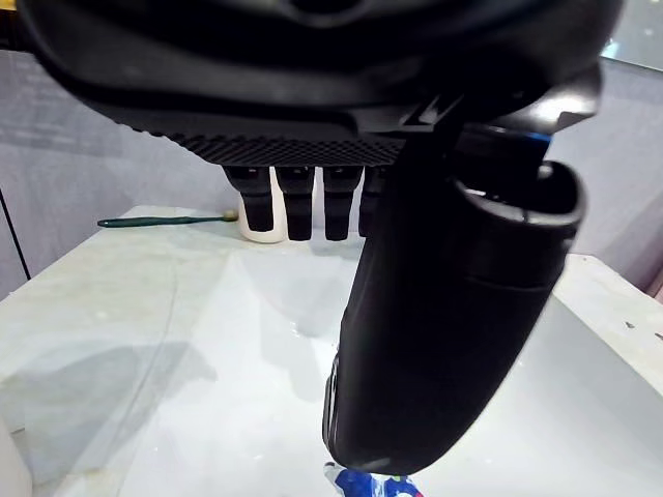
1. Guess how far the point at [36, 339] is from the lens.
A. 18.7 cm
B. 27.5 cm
B. 27.5 cm
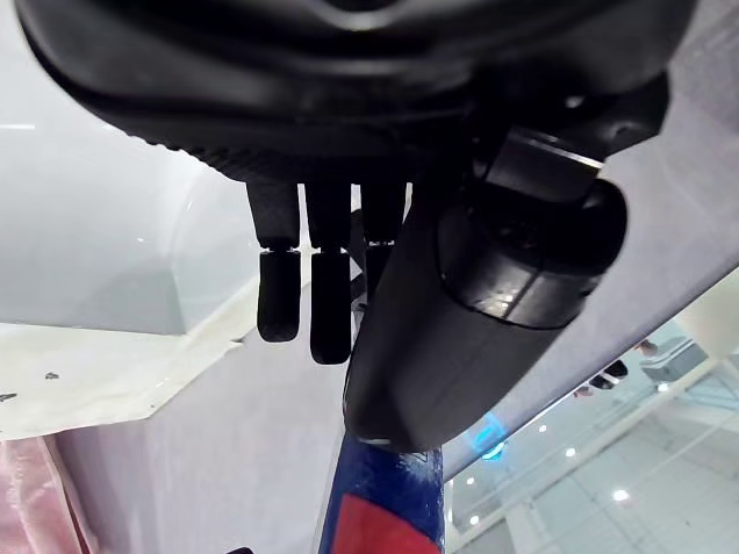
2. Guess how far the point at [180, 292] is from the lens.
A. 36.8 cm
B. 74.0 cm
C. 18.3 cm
A. 36.8 cm
